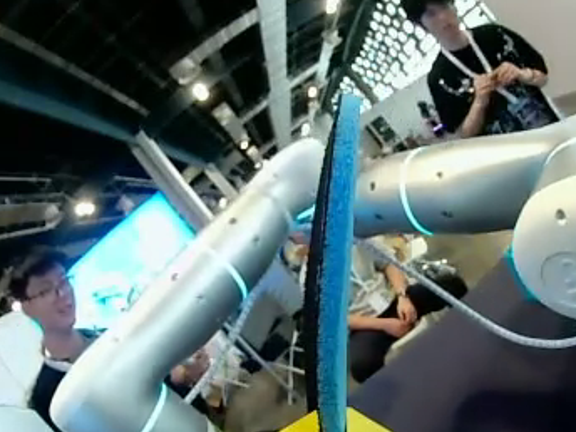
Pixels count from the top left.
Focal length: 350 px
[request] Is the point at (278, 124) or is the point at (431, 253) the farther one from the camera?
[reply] the point at (278, 124)
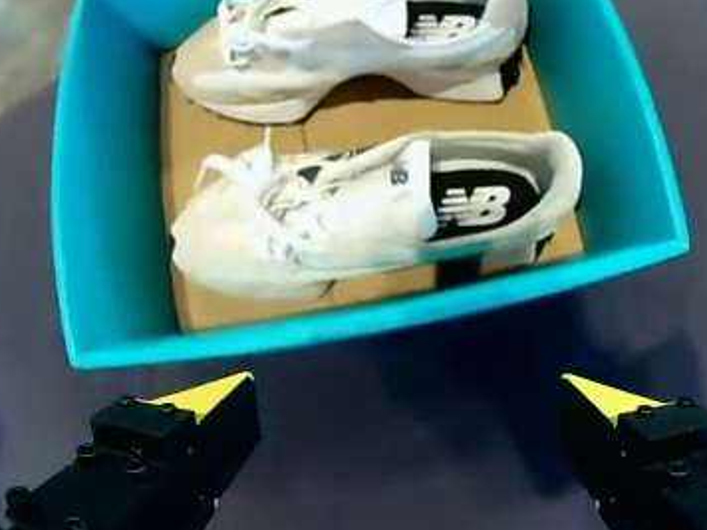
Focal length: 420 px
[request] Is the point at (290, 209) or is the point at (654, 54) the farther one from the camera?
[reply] the point at (654, 54)
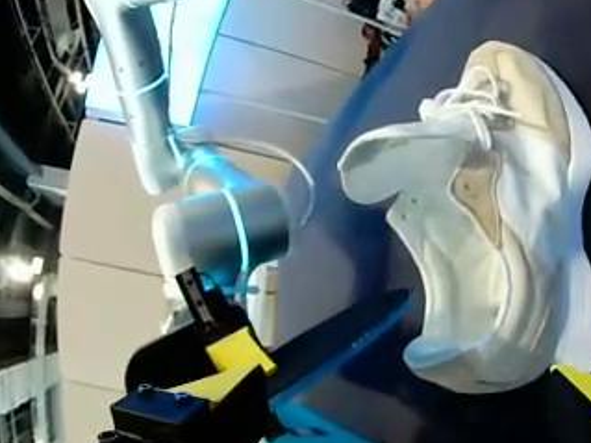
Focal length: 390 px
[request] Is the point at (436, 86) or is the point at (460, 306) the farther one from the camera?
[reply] the point at (436, 86)
